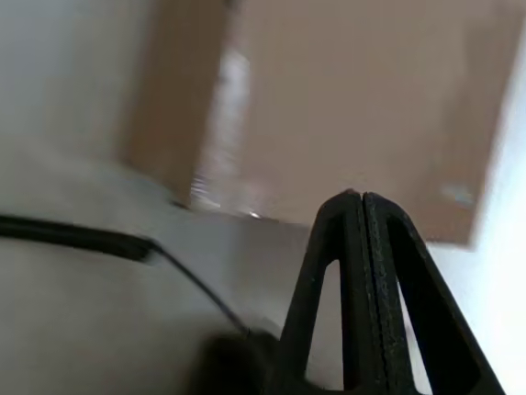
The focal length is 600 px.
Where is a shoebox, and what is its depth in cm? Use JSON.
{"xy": [354, 65], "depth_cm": 51.3}
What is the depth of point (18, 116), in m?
0.509
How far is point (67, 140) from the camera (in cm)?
53.5
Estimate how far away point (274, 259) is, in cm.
70.0
